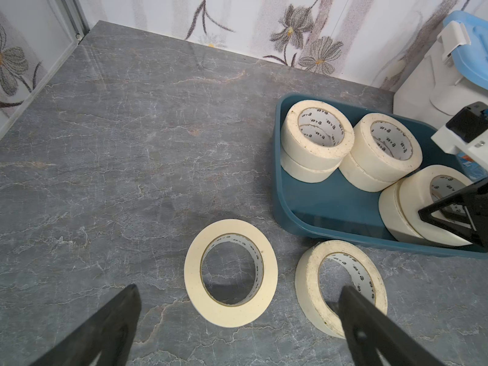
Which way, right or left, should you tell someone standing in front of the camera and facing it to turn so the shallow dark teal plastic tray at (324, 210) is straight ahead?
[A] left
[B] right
A
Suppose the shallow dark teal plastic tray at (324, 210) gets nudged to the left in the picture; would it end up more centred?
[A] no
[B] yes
B
